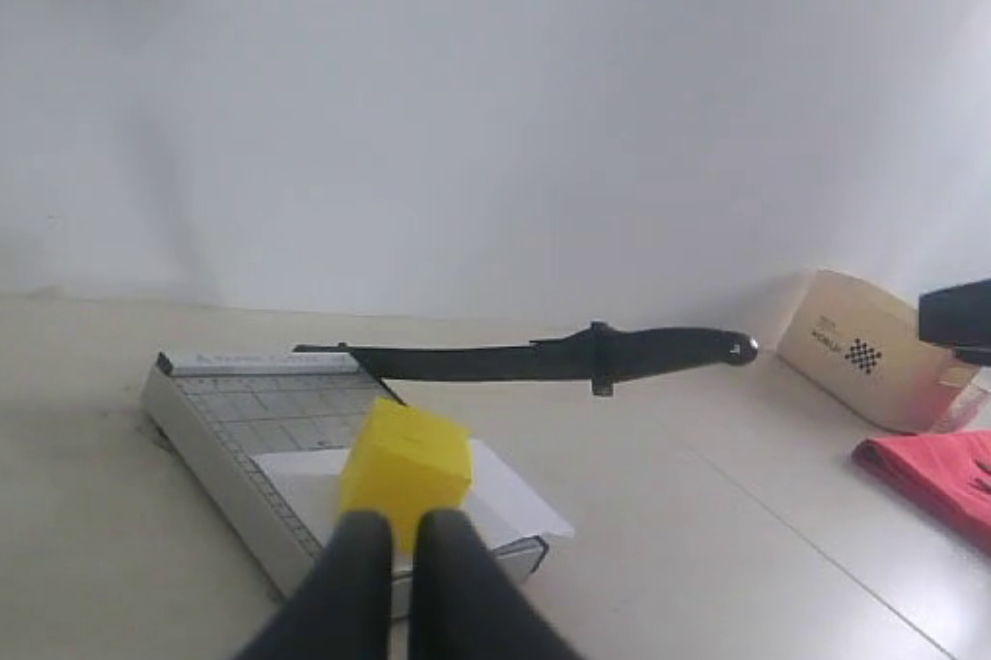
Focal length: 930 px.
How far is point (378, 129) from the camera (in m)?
0.794
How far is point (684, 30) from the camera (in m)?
0.939
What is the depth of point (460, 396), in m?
0.849
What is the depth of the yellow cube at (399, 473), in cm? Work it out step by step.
Actual size ≈ 6.7 cm
Opposite edges: (353, 450), (459, 503)
Size in pixels = √((459 - 353)² + (503 - 450)²) = 119 px
Depth = focal length × actual size / size in pixels = 930 × 6.7 / 119 = 52.4 cm
